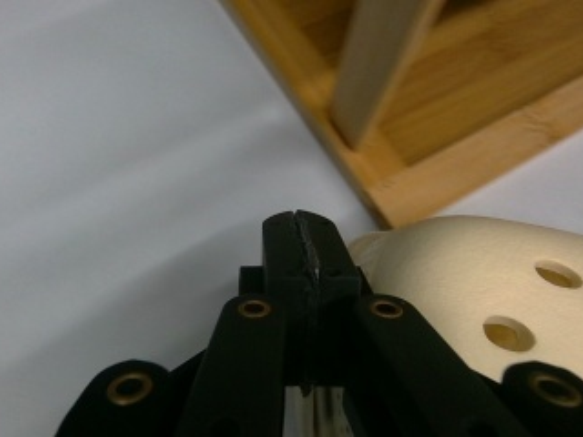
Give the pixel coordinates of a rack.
(460, 119)

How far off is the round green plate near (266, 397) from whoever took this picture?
There isn't a round green plate in this view.

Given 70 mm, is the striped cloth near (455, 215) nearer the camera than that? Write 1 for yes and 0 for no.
I can't see the striped cloth here.

